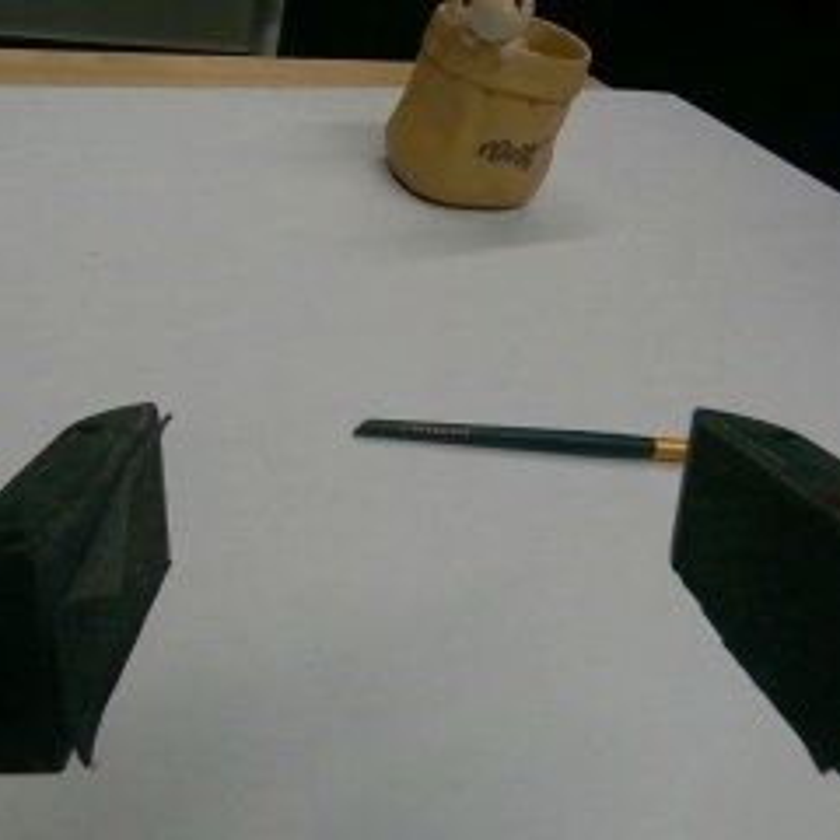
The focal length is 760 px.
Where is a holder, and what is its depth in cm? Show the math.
Position in the image: (491, 110)
Endpoints: (414, 74), (557, 132)
Apparent size = sqrt((557 - 414)**2 + (132 - 74)**2) = 154 px
Real size ~ 7.4 cm
Distance from the camera = focal length * real size / apparent size = 760 * 7.4 / 154 = 36.5 cm
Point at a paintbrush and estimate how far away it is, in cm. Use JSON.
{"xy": [516, 435], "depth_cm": 26.0}
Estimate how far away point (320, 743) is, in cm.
17.1
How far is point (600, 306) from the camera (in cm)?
35.0
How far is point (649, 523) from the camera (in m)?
0.250
